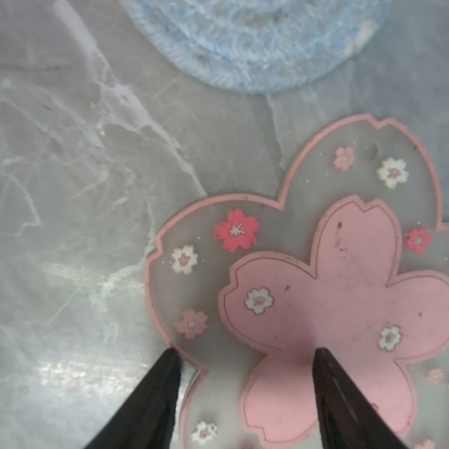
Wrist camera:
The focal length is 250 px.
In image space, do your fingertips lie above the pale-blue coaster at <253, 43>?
no
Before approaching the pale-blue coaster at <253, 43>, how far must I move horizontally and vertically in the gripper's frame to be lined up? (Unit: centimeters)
right by 0.1 cm, up by 9.9 cm
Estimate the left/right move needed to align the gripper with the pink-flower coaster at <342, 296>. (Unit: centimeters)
right by 3.8 cm
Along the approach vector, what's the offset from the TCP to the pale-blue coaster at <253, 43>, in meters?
0.039 m
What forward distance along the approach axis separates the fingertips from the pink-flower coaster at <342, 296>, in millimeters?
16 mm
